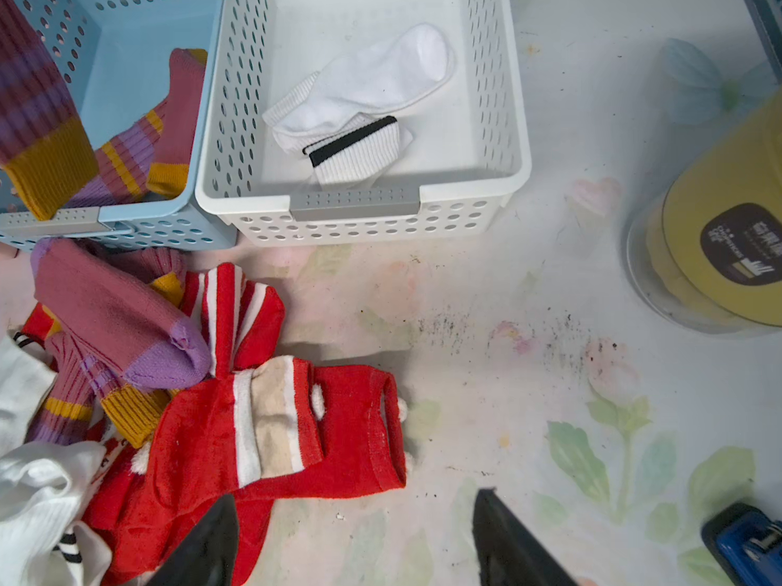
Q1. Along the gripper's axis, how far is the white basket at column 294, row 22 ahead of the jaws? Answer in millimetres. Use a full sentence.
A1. Looking down the gripper's axis, the fingertips are behind the white basket at column 294, row 22 by 396 millimetres.

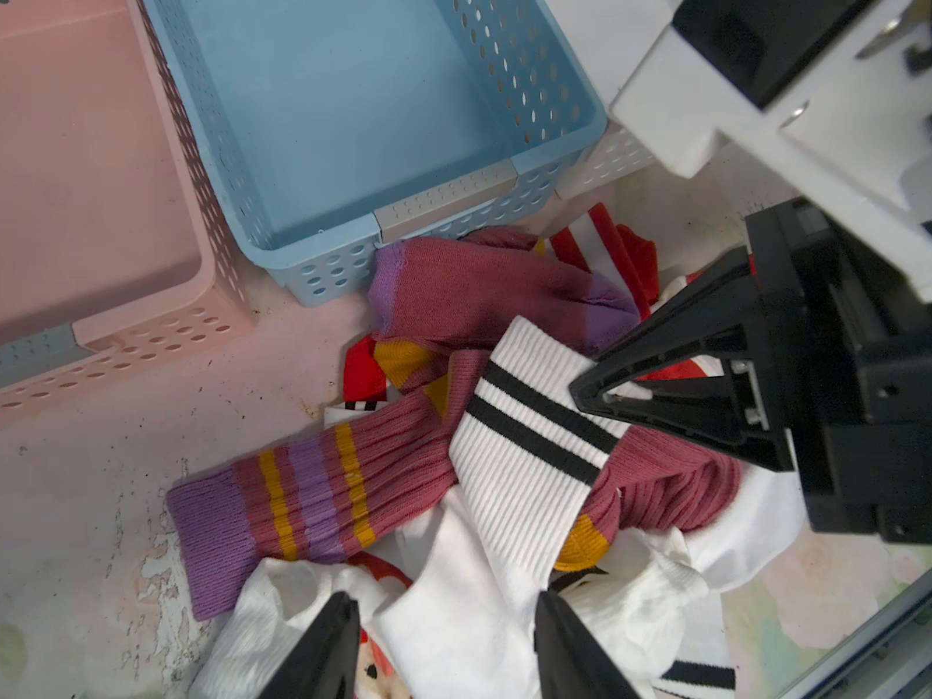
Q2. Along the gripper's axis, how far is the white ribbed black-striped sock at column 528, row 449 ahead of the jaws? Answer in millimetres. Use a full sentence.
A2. Looking down the gripper's axis, the fingertips are behind the white ribbed black-striped sock at column 528, row 449 by 93 millimetres.

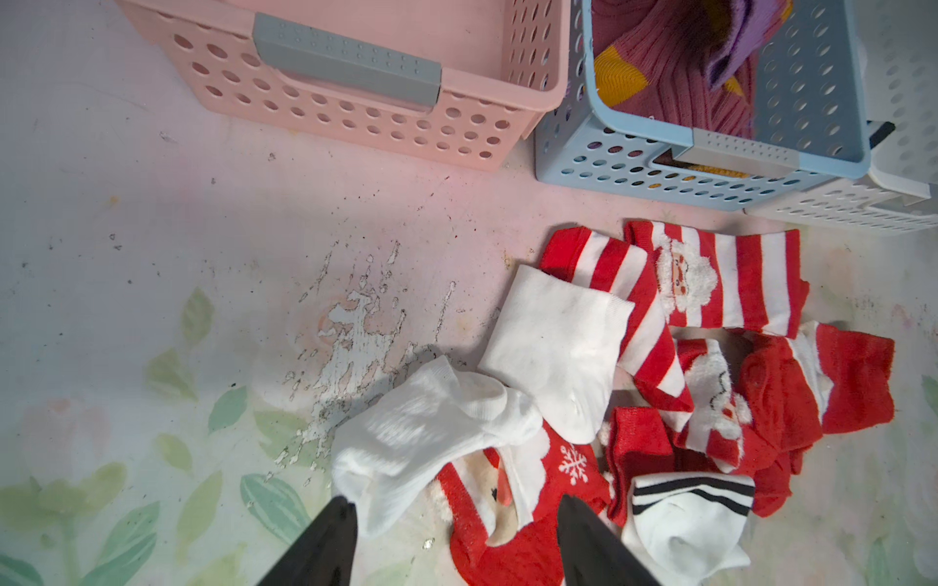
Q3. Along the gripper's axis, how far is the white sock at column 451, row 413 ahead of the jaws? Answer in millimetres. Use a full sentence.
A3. Looking down the gripper's axis, the fingertips are behind the white sock at column 451, row 413 by 81 millimetres.

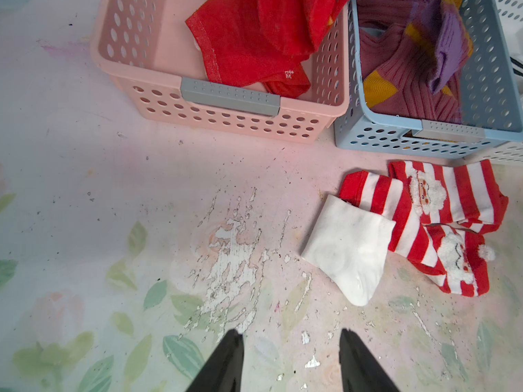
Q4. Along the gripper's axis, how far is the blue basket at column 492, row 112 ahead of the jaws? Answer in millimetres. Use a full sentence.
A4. Looking down the gripper's axis, the fingertips are behind the blue basket at column 492, row 112 by 247 millimetres.

